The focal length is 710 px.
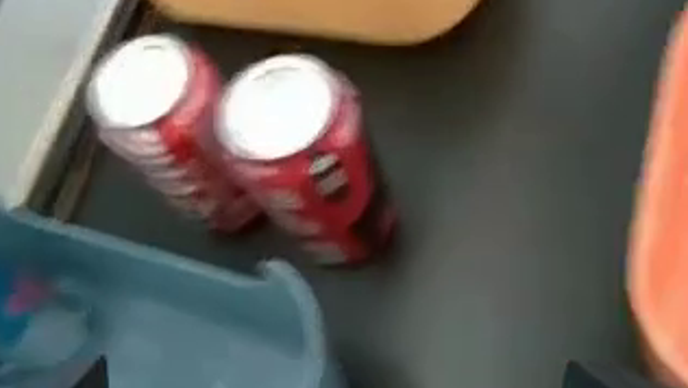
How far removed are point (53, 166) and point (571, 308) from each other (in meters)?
0.358

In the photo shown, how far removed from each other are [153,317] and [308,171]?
16.9 centimetres

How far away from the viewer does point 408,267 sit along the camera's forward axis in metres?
0.410

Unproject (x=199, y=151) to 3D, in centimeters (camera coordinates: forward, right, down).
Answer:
(36.4, -7.5, -2.2)

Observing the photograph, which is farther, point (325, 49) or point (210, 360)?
point (325, 49)

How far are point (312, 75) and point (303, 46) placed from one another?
175 mm

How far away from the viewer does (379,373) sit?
1.265ft

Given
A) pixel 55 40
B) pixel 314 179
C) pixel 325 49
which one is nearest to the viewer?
pixel 314 179

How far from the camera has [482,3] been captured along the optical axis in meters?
0.477

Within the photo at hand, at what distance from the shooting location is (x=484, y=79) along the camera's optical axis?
45.2 centimetres

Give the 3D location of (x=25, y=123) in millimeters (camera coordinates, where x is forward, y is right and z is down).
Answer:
(1772, -823, -184)

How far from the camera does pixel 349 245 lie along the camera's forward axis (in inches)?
15.26

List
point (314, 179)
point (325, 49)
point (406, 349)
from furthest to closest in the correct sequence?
point (325, 49) > point (406, 349) > point (314, 179)

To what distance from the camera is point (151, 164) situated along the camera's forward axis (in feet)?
1.198

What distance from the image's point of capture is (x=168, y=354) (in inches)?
16.36

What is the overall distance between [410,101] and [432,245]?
0.325 ft

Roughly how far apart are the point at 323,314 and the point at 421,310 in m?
0.057

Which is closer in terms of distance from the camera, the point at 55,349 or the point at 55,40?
the point at 55,349

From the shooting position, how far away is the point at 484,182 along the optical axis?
0.422 metres

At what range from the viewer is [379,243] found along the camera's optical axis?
0.409m

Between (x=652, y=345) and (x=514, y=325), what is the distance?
131 mm

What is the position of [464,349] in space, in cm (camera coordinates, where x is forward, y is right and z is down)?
(38.0, 6.4, 8.4)

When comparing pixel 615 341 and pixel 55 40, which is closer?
pixel 615 341
